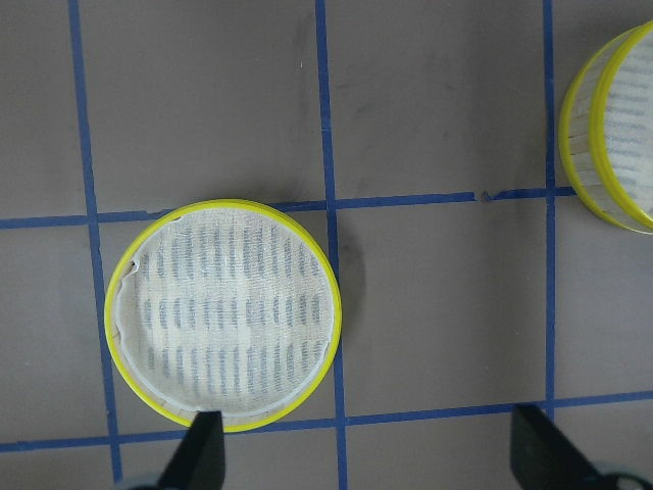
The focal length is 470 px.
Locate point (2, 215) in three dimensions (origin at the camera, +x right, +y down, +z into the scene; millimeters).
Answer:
(-335, -26, 476)

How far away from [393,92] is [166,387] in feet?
1.243

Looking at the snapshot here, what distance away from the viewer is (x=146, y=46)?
1.539ft

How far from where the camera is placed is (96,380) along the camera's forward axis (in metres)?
0.498

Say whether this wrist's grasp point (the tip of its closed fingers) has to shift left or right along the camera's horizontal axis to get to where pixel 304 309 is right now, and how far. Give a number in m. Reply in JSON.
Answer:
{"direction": "left", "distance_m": 0.039}

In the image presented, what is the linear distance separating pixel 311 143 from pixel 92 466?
0.420m

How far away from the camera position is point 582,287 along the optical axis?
1.720 feet

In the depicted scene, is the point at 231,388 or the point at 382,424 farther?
the point at 382,424

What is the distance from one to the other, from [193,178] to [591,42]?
1.457 ft

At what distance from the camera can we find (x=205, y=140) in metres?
0.482

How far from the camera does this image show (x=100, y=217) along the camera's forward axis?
482 mm

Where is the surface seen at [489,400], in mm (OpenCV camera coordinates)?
(176, 179, 530)

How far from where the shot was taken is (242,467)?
51.8 cm

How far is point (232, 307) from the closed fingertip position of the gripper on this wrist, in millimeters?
336

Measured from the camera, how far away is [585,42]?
1.639 ft

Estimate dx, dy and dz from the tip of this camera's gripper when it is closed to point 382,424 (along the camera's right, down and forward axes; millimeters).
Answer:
(44, 143, 364)

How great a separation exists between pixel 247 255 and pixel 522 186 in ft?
0.991

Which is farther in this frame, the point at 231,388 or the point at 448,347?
the point at 448,347

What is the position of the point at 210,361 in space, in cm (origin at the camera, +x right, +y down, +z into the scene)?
(-12.4, 12.2, 47.9)

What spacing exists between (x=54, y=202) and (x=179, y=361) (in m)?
0.206

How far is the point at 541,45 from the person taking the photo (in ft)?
1.627

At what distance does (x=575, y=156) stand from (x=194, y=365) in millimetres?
446

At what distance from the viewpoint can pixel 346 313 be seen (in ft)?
1.668

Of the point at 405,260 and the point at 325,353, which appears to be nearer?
the point at 325,353

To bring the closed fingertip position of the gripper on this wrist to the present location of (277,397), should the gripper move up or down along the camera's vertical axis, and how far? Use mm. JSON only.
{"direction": "down", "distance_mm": 99}
